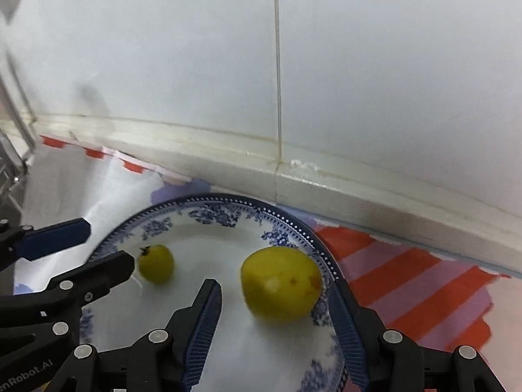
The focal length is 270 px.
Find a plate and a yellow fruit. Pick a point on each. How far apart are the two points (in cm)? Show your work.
Plate: at (269, 385), depth: about 14.0 cm
Yellow fruit: at (282, 281), depth: about 14.0 cm
Gap across the image: about 7.0 cm
Depth gap = 14.0 - 14.0 = 0.0 cm
Distance = sqrt(gap across the image^2 + depth gap^2) = sqrt(7.0^2 + 0.0^2) = 7.0 cm
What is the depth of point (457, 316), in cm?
16.0
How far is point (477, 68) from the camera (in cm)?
9.6
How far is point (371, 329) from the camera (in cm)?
7.7
